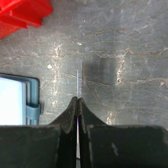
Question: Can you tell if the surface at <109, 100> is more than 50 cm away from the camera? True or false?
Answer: false

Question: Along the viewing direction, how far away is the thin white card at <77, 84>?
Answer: about 20 cm

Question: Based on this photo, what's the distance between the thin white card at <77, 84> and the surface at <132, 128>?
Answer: about 17 cm

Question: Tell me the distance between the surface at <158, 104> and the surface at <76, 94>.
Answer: about 12 cm

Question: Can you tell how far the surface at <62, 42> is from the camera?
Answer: about 19 cm

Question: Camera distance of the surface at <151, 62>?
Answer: about 18 cm

